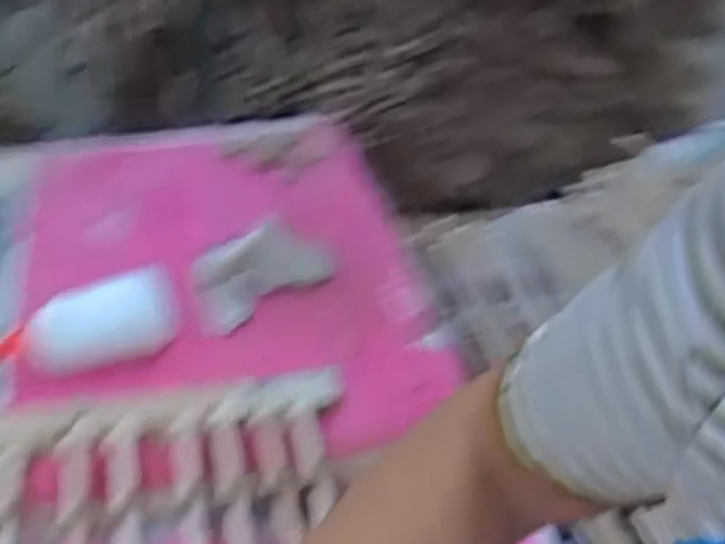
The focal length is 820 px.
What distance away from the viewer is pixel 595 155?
1.808m

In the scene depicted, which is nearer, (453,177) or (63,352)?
(63,352)

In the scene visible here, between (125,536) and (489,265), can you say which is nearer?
(125,536)

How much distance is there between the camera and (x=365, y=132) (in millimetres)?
1619

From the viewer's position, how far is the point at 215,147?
3.014 ft

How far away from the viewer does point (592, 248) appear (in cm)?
120.9

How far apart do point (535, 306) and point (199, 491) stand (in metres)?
0.740

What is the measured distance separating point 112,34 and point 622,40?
1013 millimetres

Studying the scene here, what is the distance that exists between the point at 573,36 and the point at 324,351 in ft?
3.890

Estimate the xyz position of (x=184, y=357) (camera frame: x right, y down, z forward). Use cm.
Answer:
(-14.3, 6.8, 65.5)

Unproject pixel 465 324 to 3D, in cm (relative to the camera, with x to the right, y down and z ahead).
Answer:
(14.6, 7.4, 117.4)

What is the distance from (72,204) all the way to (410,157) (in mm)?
958

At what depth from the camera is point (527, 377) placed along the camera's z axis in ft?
1.240

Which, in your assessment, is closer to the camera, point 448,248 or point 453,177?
point 448,248

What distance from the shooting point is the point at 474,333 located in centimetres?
116.8

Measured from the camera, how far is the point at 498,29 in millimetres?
1578

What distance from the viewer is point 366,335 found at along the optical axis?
0.689m

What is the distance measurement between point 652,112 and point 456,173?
1.555 ft

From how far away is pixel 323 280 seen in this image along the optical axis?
738 millimetres

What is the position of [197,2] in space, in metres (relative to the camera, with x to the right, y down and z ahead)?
(-0.272, -0.446, 1.352)

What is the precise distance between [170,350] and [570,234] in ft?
2.399

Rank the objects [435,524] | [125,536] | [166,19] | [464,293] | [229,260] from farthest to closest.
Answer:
[166,19], [464,293], [229,260], [125,536], [435,524]

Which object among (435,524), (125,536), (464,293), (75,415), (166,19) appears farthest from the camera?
(166,19)
